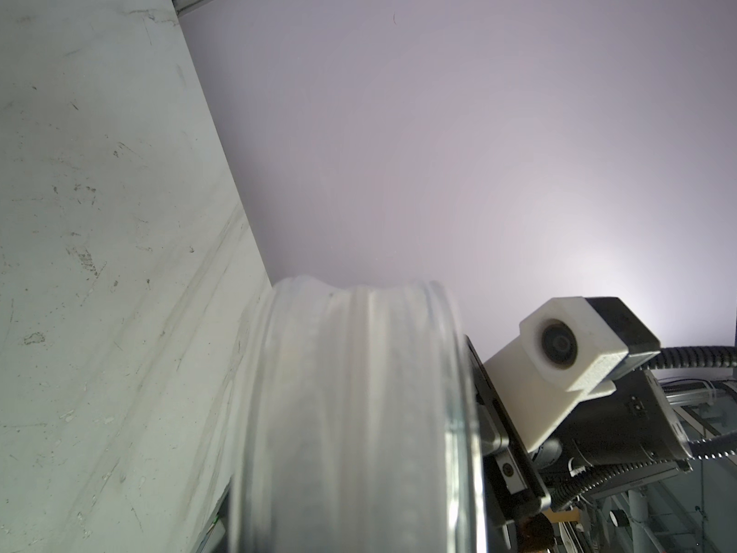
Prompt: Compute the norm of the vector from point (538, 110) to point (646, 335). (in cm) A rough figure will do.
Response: About 58 centimeters.

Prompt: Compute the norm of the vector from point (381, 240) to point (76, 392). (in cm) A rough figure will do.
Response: About 54 centimeters.

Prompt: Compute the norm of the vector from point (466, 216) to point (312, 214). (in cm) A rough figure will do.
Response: About 34 centimeters.

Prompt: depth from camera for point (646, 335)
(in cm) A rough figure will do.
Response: 15 centimeters from the camera.

